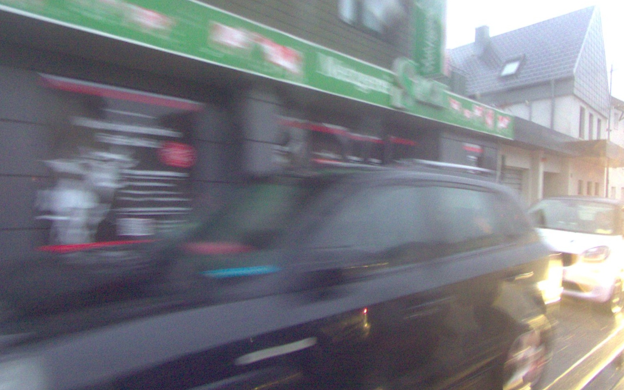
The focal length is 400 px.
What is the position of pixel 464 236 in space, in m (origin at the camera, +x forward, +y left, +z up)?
(3.26, -1.24, -0.33)

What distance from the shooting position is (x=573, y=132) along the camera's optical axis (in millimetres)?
16013

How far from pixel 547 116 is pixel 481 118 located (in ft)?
30.3

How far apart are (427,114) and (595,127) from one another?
15.5 metres

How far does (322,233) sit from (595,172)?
2051 cm

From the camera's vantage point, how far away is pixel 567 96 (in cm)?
1614

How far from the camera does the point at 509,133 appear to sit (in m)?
10.6

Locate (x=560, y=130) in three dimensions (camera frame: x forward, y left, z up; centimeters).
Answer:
(1623, -1005, 251)

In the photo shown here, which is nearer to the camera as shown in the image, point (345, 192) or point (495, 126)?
point (345, 192)

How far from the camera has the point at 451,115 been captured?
8668mm

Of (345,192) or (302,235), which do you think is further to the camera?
(302,235)

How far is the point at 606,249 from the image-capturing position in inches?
216

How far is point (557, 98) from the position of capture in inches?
644

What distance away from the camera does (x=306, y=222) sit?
3.43 metres

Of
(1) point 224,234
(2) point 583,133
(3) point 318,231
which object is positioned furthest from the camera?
(2) point 583,133

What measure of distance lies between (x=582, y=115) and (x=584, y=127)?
1076 mm

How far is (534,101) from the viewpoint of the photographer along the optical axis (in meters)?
17.1

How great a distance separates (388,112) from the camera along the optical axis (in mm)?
7963

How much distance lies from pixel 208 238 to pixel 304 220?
0.90 m

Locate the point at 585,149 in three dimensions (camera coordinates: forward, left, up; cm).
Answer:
(1551, -1061, 171)

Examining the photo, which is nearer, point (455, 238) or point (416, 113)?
point (455, 238)

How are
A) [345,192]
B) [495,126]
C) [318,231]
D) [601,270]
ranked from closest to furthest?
[345,192] < [318,231] < [601,270] < [495,126]

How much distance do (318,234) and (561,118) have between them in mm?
16873
